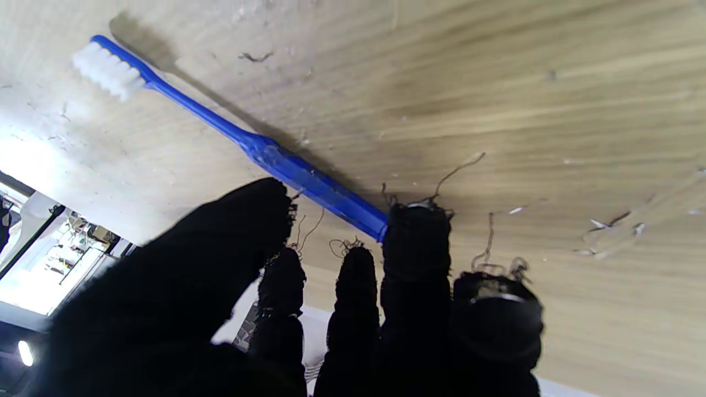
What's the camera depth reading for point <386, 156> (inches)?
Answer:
4.9
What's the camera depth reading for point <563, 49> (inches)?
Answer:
2.7
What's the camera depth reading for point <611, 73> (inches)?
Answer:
2.7
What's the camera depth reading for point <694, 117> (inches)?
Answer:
2.7
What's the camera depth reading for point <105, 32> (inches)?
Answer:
5.0
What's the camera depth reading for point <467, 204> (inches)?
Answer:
5.1
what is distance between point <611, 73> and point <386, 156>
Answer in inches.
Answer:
2.8
